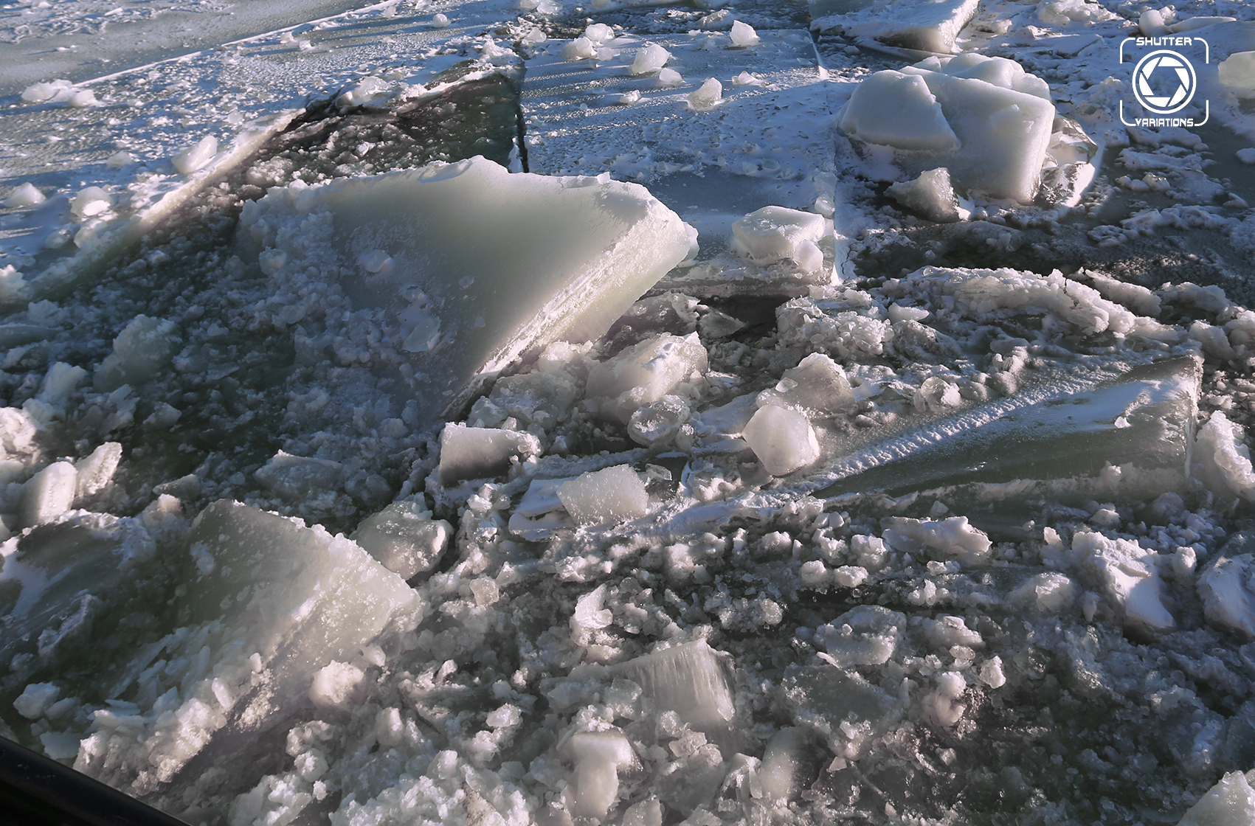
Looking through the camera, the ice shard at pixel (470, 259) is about 288 centimeters away.
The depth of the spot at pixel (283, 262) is 311 centimeters.
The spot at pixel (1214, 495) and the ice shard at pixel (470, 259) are 222 centimeters apart.
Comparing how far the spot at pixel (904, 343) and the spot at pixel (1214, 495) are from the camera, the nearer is the spot at pixel (1214, 495).
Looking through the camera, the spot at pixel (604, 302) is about 284 centimeters away.
